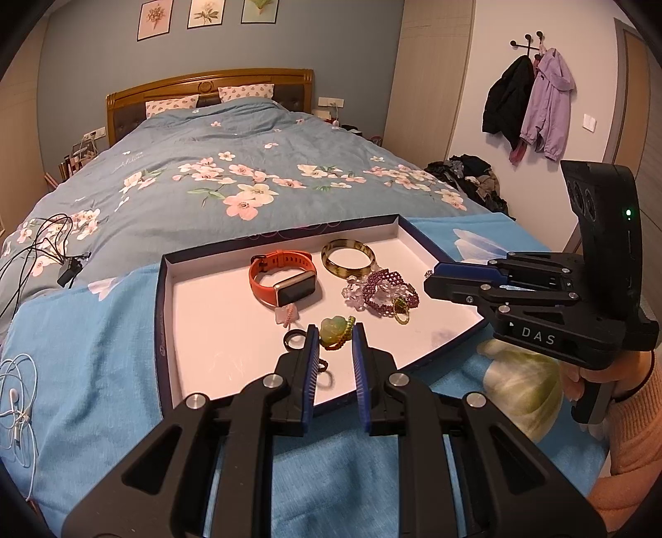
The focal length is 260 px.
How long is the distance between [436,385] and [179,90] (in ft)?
7.429

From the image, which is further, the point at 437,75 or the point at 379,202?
the point at 437,75

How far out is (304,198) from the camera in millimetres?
555

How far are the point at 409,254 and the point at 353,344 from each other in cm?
23.2

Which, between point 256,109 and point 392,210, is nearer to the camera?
point 392,210

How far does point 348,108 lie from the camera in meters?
2.121

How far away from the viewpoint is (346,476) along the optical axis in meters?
0.123

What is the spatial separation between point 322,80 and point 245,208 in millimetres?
2088

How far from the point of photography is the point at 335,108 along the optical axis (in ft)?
6.810

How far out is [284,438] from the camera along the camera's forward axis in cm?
14.0

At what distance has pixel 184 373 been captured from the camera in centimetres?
16.2

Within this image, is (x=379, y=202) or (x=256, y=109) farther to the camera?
(x=256, y=109)

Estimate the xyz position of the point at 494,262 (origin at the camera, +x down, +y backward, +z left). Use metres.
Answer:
(-0.003, -0.171, -0.125)

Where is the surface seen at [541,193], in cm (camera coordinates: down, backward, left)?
(-45.0, -113.7, -127.9)

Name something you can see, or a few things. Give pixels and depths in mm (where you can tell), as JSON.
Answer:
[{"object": "green ring", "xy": [336, 332]}, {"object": "tray", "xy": [162, 314], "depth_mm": 176}]

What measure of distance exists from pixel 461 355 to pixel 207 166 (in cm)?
73.4

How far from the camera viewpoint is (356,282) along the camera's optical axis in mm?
247

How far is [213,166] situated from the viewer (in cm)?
63.5
